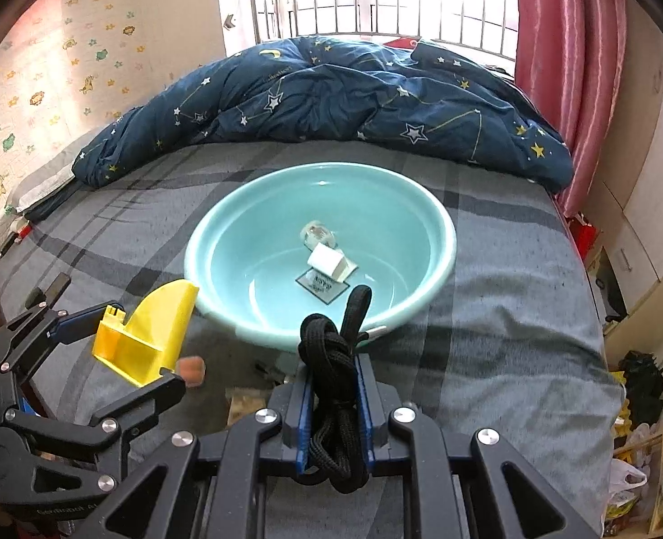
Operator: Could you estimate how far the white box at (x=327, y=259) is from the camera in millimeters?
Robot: Around 320 mm.
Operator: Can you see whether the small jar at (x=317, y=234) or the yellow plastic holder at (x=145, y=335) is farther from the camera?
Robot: The small jar.
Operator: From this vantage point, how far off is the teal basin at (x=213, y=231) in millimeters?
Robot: Around 297 mm.
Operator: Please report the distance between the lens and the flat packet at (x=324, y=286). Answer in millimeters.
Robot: Around 330 mm.
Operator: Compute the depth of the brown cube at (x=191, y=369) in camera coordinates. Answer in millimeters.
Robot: Around 250 mm.
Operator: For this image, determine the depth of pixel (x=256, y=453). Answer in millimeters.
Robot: Around 60 mm.
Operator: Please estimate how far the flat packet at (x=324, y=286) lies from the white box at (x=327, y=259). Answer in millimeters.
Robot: Around 34 mm.
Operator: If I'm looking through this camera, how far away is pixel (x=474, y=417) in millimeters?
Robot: Around 201 mm.
